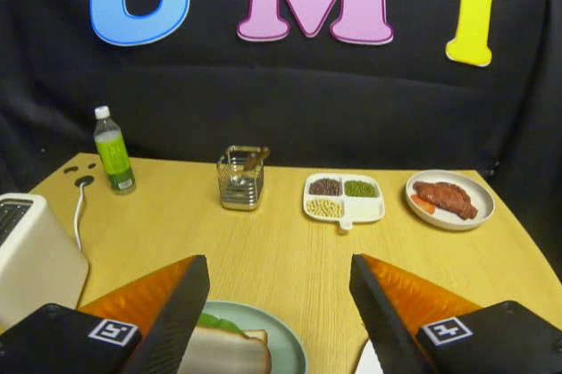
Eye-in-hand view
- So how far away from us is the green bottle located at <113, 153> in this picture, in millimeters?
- 531 millimeters
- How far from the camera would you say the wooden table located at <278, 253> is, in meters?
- 0.445 meters
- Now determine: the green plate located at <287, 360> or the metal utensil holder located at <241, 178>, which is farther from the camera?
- the metal utensil holder
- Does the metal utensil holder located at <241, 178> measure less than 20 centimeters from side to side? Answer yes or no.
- yes
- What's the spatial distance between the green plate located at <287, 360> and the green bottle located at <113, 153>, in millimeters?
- 528 millimeters
